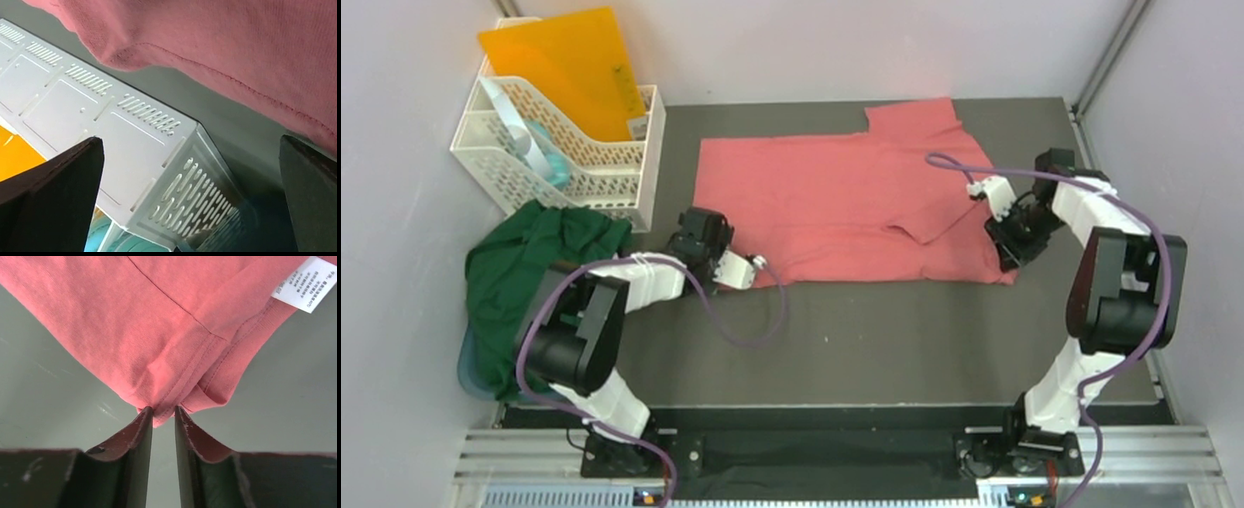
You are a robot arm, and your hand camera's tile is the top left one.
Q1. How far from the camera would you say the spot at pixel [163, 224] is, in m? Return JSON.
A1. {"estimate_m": 0.263}

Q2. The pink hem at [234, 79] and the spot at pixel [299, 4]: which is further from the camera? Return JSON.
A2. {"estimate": "pink hem at [234, 79]"}

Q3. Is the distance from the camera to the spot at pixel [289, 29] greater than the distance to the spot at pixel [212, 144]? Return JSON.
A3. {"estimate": false}

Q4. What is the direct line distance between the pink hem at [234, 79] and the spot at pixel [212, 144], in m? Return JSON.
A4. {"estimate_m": 0.149}

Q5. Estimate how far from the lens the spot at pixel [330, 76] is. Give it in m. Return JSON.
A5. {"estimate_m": 0.084}

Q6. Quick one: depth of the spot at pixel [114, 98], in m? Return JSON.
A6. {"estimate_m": 0.282}

